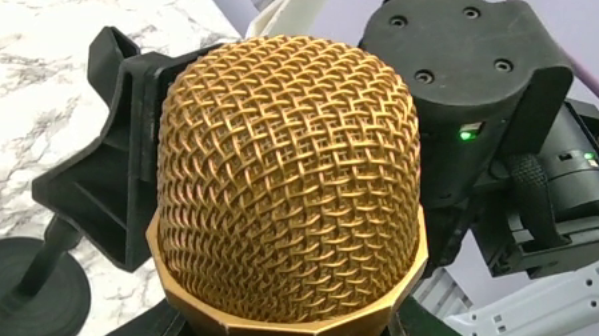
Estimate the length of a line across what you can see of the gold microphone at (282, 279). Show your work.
Physical size ≈ 4.2 cm
Edges: (160, 279), (416, 279)
Apparent size = 416 − 160 = 256 px
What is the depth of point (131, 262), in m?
0.242
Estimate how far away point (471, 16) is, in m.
0.184
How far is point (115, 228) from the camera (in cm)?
25.3
